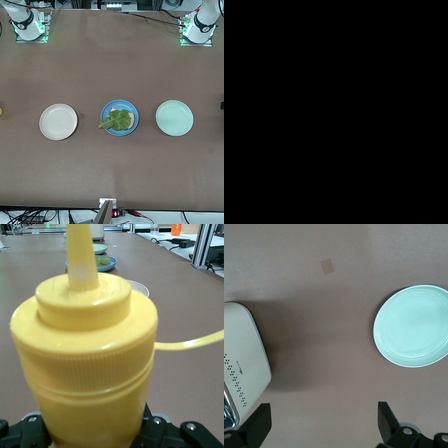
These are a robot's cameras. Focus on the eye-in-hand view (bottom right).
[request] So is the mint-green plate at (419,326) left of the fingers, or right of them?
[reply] Right for the mint-green plate at (419,326).
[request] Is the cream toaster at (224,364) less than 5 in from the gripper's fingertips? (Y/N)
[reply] N.
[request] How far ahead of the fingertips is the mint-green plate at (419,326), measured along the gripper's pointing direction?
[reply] The mint-green plate at (419,326) is 26.7 cm ahead.
